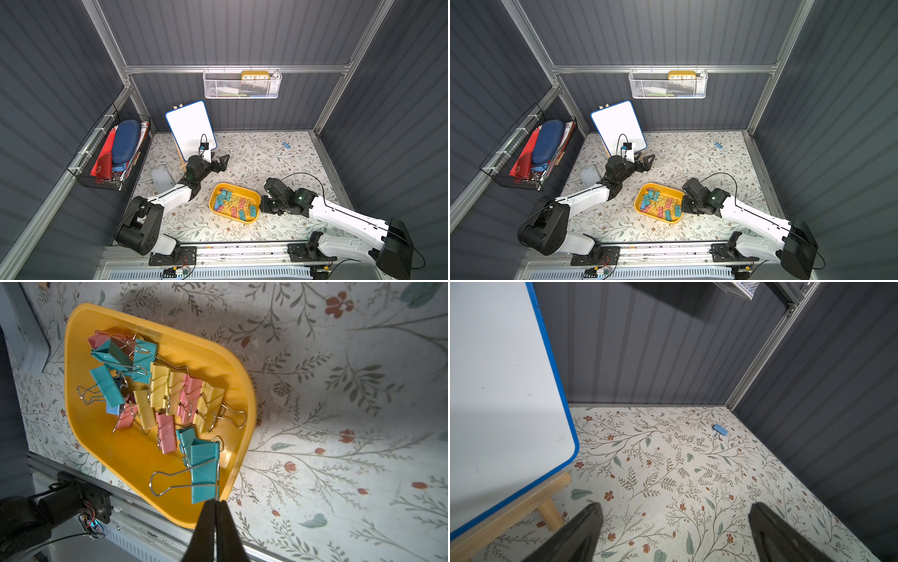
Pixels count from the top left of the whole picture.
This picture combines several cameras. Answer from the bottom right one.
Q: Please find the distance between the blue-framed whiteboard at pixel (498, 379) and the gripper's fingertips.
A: Approx. 178 mm.
